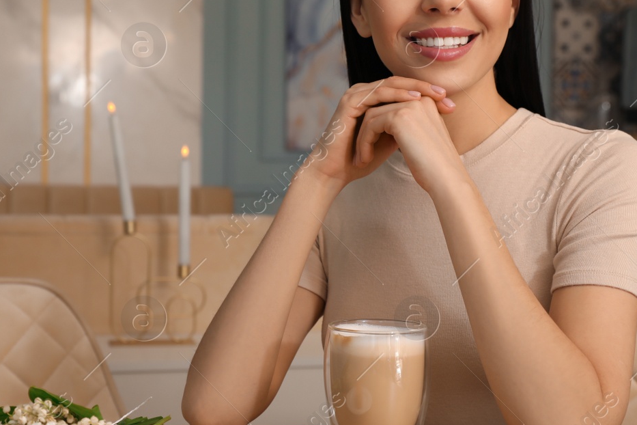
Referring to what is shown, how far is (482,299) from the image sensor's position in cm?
98

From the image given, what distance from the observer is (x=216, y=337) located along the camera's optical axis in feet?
3.72

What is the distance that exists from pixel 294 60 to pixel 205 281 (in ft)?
10.1

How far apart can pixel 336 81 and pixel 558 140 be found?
3.81m

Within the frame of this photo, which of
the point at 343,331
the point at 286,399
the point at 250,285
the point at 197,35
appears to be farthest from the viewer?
the point at 197,35

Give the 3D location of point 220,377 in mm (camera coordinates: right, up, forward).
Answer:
(-128, -216, 1109)

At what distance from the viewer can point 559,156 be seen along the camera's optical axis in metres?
1.22

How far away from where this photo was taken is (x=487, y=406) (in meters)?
1.17

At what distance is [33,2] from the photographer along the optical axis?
178 inches

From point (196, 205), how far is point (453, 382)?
11.3 feet

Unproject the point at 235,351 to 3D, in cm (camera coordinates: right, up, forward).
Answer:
(-11, -18, 112)

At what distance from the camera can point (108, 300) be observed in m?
2.00

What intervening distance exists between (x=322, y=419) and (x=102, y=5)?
331 cm

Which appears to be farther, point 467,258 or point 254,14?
point 254,14

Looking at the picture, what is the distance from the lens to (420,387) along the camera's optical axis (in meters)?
0.91

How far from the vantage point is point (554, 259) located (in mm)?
1142

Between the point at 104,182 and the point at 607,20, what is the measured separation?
10.9 feet

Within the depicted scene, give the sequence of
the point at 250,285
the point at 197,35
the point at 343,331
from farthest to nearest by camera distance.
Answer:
1. the point at 197,35
2. the point at 250,285
3. the point at 343,331

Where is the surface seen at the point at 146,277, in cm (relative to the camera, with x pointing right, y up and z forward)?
(-42, -16, 203)

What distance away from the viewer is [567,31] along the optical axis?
17.6ft

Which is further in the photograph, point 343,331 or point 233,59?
point 233,59

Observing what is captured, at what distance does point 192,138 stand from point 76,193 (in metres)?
0.73

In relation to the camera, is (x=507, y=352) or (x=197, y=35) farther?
(x=197, y=35)
